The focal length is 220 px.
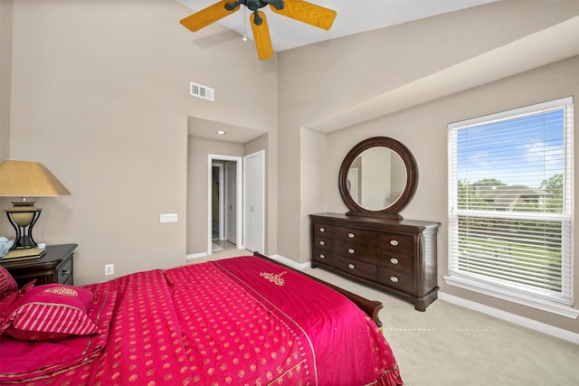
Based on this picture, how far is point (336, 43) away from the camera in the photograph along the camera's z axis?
10.5 ft

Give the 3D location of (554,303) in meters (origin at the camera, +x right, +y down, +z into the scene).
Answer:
(2.40, 1.00, 1.97)

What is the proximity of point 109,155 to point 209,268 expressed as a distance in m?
2.02

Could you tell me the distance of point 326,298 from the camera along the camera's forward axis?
1402 mm

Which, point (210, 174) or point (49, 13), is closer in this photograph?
point (49, 13)

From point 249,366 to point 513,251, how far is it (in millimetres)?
2804

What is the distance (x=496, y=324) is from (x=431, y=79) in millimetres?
2565

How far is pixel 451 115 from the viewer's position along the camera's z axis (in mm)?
2631

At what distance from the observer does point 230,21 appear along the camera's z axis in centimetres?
343

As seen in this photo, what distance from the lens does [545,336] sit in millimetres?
1968

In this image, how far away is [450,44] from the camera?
82.0 inches

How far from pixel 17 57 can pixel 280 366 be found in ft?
12.5

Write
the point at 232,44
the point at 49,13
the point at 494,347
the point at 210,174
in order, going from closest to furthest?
the point at 494,347, the point at 49,13, the point at 232,44, the point at 210,174

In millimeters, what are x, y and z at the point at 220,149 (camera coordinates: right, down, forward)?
(-1476, -926, 4648)

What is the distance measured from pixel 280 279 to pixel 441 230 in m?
2.24

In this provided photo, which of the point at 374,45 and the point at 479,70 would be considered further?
the point at 374,45

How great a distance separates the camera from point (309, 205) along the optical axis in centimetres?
388

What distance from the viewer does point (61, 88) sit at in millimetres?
2469

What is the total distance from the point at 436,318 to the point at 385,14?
334 centimetres

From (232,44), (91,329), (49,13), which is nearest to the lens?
(91,329)

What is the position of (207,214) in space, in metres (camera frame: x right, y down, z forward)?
(-1.69, 0.45, 4.50)

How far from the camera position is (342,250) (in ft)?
10.6

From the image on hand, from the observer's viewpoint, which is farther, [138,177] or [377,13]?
[138,177]
